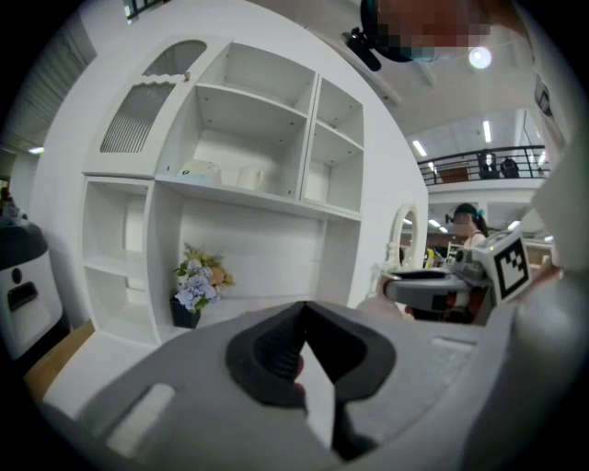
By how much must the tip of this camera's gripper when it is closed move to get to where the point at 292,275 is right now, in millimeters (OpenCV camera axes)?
(-32, 151, 562)

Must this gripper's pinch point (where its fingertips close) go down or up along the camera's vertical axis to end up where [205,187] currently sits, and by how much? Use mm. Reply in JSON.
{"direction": "up", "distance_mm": 168}

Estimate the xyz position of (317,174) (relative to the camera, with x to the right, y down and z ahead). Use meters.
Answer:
(0.100, -0.303, 0.663)

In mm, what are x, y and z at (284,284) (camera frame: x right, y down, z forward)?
(-60, 248, 658)

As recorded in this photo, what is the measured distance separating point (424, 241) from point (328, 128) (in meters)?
2.07

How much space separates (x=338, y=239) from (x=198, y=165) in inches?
24.13

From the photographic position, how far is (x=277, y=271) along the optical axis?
63.7 centimetres

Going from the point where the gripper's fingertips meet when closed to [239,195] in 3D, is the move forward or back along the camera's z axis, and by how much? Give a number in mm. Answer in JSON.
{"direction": "forward", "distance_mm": 249}

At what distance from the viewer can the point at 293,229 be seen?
25.80 inches

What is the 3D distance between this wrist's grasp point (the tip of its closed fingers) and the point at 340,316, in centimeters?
3.8

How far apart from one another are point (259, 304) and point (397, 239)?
1122mm

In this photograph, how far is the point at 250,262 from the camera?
582 millimetres

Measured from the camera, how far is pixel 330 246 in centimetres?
66.7

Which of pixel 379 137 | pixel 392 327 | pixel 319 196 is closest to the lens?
pixel 392 327

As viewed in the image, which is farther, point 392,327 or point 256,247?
point 256,247

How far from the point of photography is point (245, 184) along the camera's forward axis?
1.295ft

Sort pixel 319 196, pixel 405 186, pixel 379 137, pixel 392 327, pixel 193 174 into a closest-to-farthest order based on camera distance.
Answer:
1. pixel 392 327
2. pixel 193 174
3. pixel 319 196
4. pixel 379 137
5. pixel 405 186

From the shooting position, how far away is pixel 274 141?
1.732 feet

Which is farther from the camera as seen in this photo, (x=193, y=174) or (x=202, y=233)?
(x=202, y=233)

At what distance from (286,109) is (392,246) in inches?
44.66

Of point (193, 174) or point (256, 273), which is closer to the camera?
point (193, 174)

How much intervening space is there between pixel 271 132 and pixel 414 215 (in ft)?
4.74

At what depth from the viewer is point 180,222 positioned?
0.45 m

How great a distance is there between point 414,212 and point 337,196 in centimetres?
106.5

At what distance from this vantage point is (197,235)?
481mm

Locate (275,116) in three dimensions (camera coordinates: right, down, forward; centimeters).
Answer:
(-7.2, -39.5, 38.0)

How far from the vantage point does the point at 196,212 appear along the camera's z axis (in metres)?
0.47
